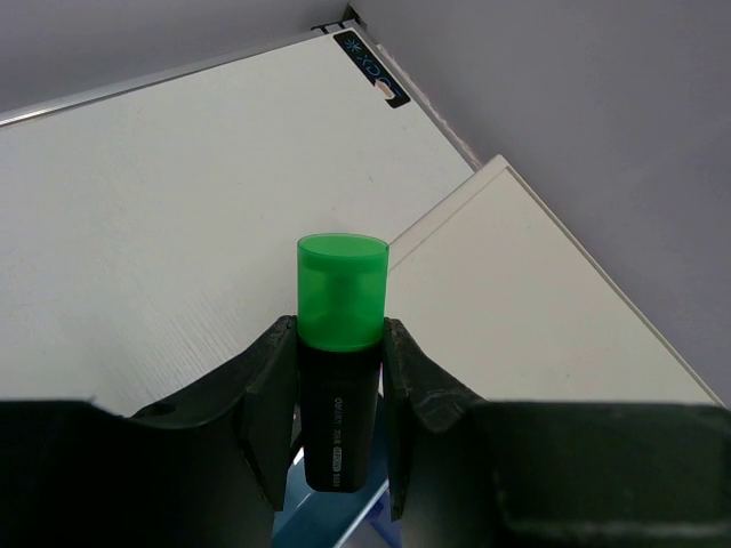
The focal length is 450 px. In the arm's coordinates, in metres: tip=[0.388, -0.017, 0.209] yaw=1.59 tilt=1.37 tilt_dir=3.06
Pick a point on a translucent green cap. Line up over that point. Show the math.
Translucent green cap: pixel (342, 291)
Spot straight below the gripper: (340, 328)
Offset right in the picture ≈ -0.010 m
Offset up in the picture ≈ 0.001 m
Picture right, in the arm's axes = (cos(yaw), sin(yaw)) = (cos(1.59), sin(1.59)) = (-0.019, 1.000)
Picture up, in the arm's axes = (-sin(yaw), cos(yaw)) = (-1.000, -0.019)
Move = offset right * picture right + offset up * picture up = -0.010 * (-0.019, 1.000) + 0.001 * (-1.000, -0.019) = (-0.001, -0.010) m
New position = tip + move = (0.388, -0.017) + (-0.001, -0.010) = (0.387, -0.027) m
Length of the move = sqrt((-0.001)^2 + (-0.010)^2) = 0.010 m
Lined up before moving (within 0.02 m)? 0.010 < 0.02, so yes
